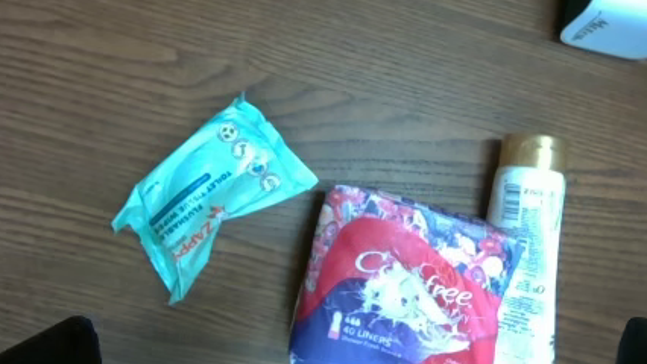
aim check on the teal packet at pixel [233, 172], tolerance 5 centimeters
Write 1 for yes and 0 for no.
0
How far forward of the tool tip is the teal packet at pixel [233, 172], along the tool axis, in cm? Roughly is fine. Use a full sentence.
Only counting the approach direction, the teal packet at pixel [233, 172] is forward of the fingertip plane by 23 centimeters.
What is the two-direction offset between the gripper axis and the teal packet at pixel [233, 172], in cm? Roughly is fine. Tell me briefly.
It's 8 centimeters to the left and 7 centimeters down.
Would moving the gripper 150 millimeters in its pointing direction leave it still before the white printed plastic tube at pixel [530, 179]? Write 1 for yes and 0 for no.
1
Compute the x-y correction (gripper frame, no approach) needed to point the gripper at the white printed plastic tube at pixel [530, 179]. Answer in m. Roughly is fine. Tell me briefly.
It's 0.13 meters to the right and 0.08 meters down.
